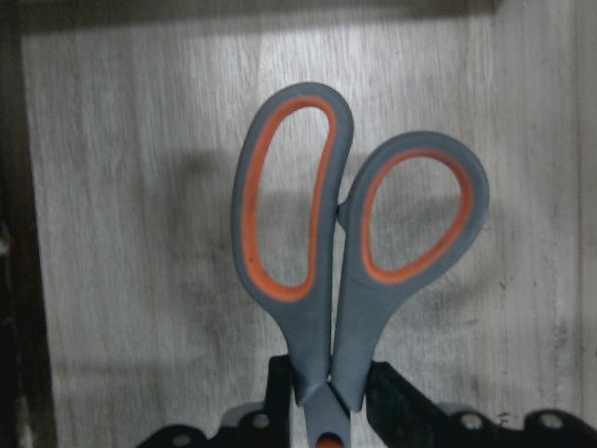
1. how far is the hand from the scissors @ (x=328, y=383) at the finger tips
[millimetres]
11
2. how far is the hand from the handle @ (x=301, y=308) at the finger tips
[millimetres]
36
